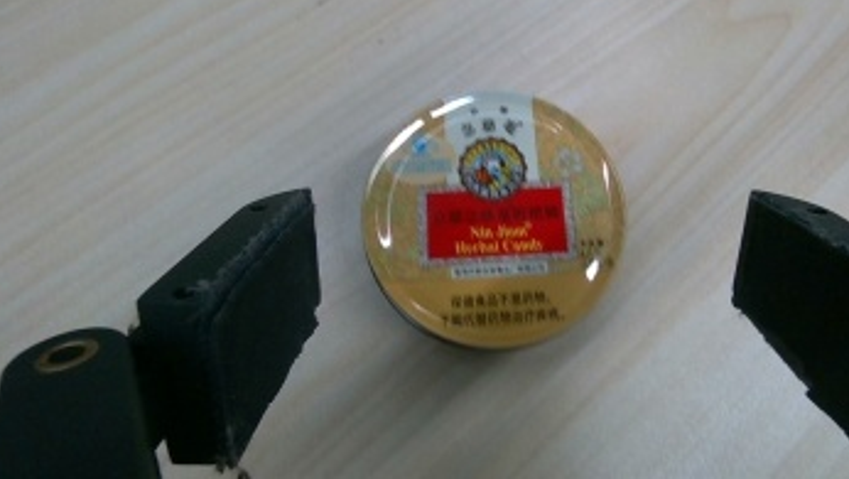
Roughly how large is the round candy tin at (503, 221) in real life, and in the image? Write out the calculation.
Real size ~ 6.7 cm
Opposite edges: (364, 221), (622, 221)
Size in the image = 622 - 364 = 258 px
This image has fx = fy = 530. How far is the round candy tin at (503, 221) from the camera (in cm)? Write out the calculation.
Distance = focal length * real size / size in the image = 530 * 6.7 / 258 = 13.8 cm
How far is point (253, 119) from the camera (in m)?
0.172
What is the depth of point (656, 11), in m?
0.188
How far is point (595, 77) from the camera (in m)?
0.179
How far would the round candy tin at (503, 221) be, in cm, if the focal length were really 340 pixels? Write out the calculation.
Distance = focal length * real size / size in the image = 340 * 6.7 / 258 = 8.8 cm
